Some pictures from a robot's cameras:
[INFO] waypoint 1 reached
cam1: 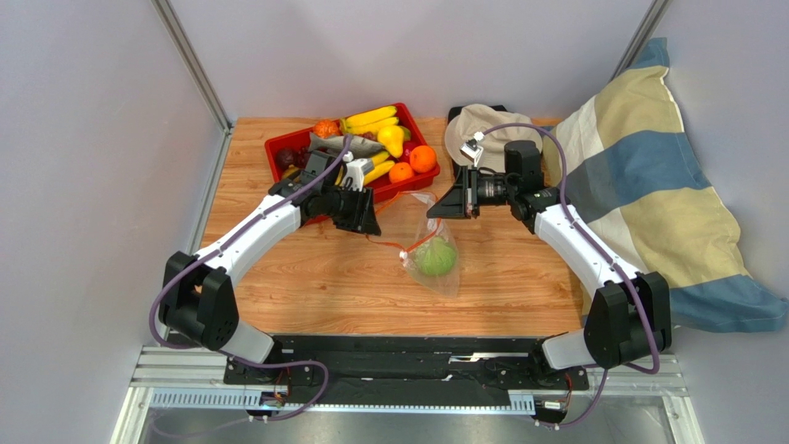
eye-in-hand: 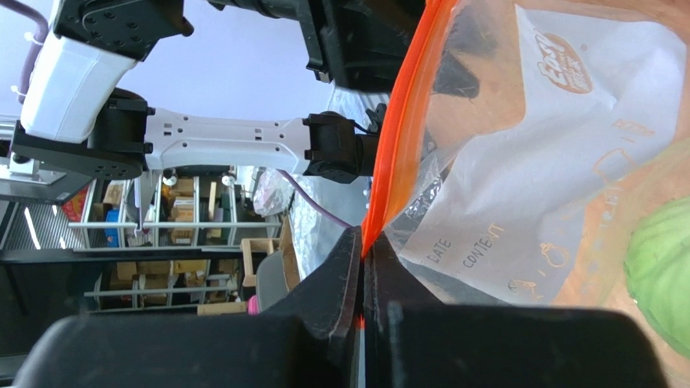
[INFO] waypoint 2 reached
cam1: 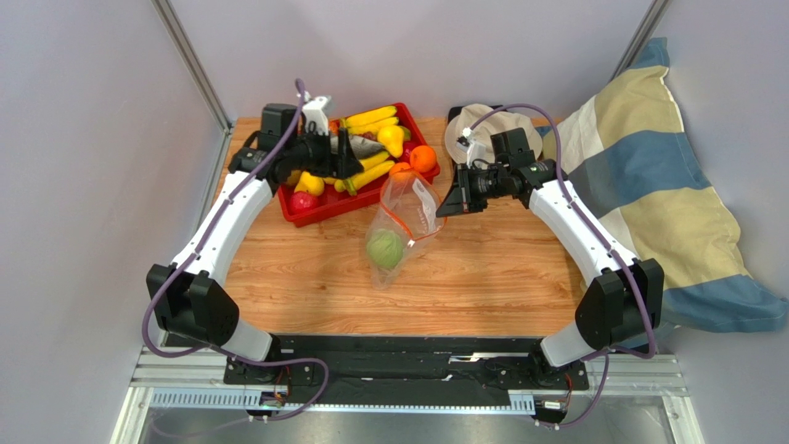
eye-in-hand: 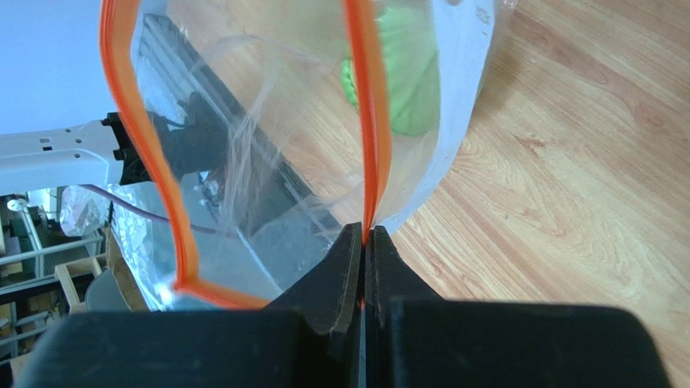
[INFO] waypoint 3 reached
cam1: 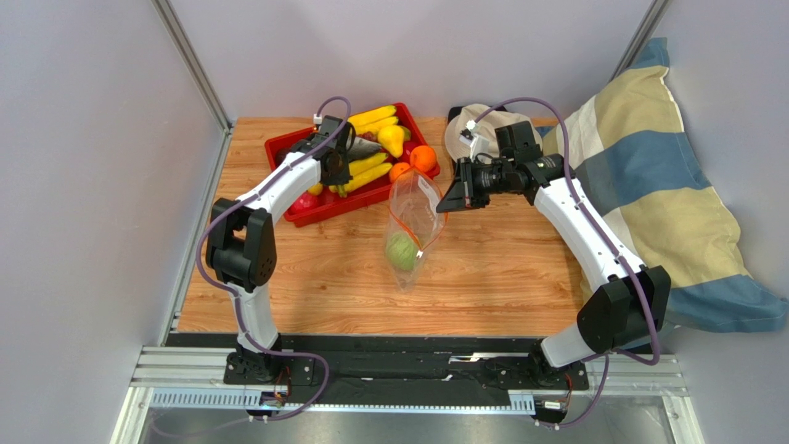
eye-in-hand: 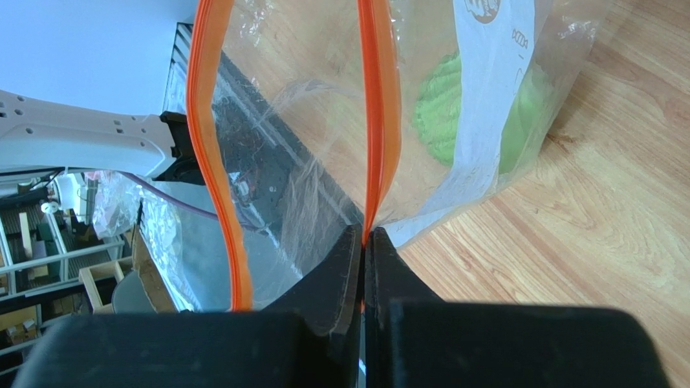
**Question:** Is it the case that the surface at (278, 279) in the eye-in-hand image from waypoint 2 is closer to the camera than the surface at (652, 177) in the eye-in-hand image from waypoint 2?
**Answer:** No.

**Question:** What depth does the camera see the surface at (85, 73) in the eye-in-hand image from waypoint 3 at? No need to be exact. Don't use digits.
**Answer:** Seventy-three centimetres.

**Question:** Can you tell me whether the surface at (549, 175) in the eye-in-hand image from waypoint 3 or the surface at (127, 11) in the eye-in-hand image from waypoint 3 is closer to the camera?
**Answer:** The surface at (549, 175) in the eye-in-hand image from waypoint 3.

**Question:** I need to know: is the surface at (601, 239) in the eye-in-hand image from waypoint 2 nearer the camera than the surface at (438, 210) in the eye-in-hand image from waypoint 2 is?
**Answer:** Yes.

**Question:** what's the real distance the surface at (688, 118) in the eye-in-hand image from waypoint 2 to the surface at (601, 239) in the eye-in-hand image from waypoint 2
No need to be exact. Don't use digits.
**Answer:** Nine centimetres.

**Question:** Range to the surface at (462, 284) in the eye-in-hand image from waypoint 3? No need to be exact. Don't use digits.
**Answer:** Forty centimetres.

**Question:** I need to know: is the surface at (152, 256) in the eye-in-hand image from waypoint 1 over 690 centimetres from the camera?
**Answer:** No.

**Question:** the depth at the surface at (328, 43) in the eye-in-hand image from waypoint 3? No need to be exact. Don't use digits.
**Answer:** Forty-eight centimetres.

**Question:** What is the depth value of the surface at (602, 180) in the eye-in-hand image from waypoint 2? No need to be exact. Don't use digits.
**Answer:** Twenty-seven centimetres.

